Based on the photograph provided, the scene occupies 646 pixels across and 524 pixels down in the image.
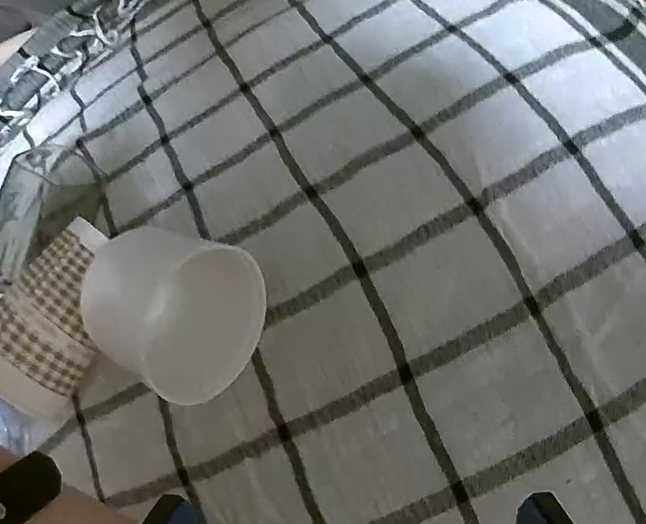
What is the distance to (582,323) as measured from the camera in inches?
7.21

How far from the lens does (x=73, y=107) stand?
0.390 meters

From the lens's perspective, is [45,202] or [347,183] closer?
[347,183]

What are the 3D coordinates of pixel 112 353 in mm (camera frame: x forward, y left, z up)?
(204, 91, -36)

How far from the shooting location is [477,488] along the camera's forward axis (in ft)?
0.566

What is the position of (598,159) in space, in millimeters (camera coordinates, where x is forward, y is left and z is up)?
(209, -124, 53)

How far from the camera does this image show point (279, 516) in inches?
7.68

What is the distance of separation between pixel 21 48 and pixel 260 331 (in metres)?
0.399

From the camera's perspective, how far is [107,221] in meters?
0.309

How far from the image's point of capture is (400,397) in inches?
7.81

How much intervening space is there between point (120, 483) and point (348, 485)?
0.125 meters

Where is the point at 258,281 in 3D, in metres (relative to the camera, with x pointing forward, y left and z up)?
(0.223, 0.028, -0.008)

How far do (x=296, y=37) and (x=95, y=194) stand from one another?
0.168 meters

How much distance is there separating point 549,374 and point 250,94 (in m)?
0.236

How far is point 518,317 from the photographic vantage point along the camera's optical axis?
0.636 feet

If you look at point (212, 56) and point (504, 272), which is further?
point (212, 56)

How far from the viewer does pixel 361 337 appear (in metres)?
0.215

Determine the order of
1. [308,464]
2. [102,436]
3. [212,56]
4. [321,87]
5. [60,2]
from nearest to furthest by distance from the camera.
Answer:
[308,464], [102,436], [321,87], [212,56], [60,2]

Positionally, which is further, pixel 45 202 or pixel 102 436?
pixel 45 202

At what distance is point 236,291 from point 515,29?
0.692 ft

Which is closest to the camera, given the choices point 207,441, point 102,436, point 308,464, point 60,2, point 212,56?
point 308,464

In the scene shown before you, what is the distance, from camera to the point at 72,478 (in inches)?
9.60

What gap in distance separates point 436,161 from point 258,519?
0.600ft
